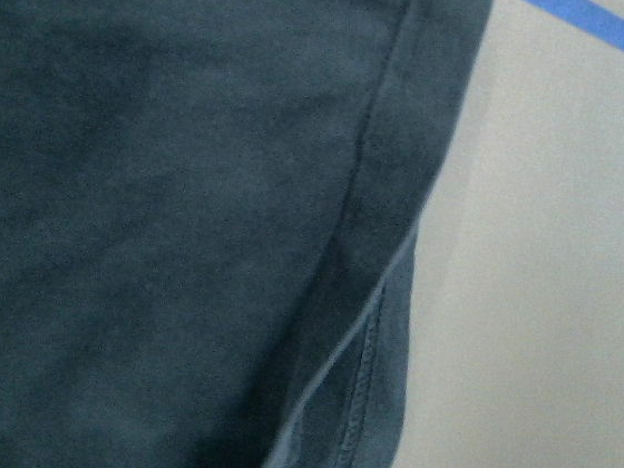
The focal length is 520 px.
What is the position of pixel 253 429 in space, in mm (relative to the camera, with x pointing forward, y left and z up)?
(144, 16, -54)

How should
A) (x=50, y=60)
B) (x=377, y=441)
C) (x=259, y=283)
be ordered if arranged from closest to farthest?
(x=50, y=60) < (x=259, y=283) < (x=377, y=441)

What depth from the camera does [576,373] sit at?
20.6 centimetres

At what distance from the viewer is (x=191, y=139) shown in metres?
0.13

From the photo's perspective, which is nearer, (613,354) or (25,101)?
(25,101)

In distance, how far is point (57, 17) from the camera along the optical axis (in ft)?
0.36

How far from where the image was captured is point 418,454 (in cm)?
18.0

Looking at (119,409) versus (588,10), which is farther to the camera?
(588,10)

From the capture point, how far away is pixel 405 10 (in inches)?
5.40

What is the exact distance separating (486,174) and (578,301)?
0.07 meters

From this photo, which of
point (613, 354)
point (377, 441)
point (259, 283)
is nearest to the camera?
point (259, 283)

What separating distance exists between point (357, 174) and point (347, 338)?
0.146 ft

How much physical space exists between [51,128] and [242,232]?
51 millimetres

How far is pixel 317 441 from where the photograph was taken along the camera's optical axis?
0.496ft

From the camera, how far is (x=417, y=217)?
0.14m

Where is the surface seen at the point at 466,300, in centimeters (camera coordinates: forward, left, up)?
(17.6, -5.2, -2.2)

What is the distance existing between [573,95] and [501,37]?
0.123ft

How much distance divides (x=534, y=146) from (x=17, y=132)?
0.15 meters

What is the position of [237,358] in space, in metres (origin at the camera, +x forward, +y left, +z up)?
(0.140, 0.020, -0.034)

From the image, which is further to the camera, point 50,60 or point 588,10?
point 588,10

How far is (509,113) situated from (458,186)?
0.03 metres

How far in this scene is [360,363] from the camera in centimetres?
15.3

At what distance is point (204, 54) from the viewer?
12.3 centimetres
